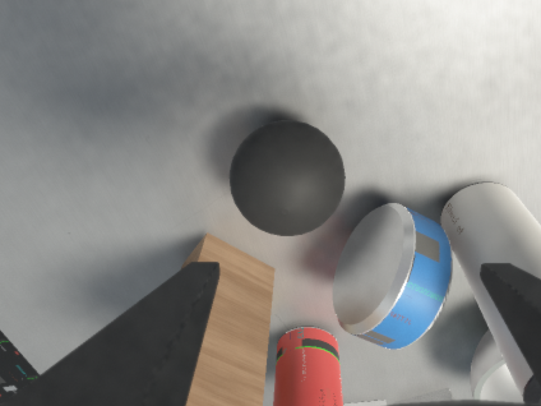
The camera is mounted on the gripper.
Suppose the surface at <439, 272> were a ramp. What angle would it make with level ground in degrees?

51

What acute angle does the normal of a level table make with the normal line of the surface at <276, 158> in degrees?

49

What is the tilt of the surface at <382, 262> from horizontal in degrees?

90

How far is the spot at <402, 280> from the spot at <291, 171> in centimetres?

8.3

